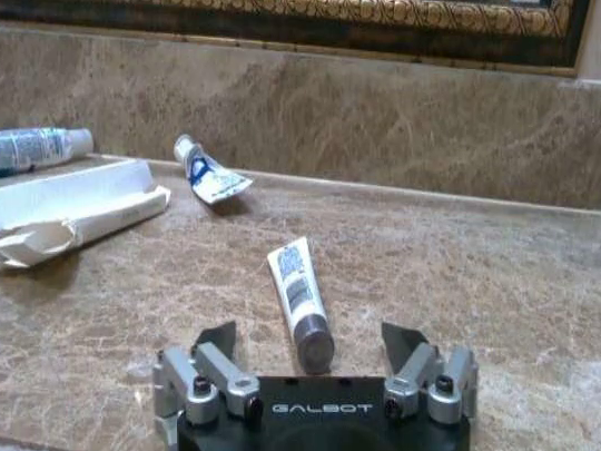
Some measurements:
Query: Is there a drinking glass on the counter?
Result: No, there isn't one.
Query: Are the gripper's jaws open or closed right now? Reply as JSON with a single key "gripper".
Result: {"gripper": "open"}
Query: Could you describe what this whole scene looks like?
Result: A brown, marbled stone counter holds a few tubes and a torn white carton lying on its left side. Behind it is a matching stone backsplash, with the bottom of an ornate dark and gold frame above. A black and silver gripper reaches in from the bottom edge.
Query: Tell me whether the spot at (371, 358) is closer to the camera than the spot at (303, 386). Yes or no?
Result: no
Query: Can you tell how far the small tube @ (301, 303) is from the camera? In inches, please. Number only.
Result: 8.8
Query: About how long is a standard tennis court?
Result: A standard tennis court is about 23.8 metres (78 feet) long.
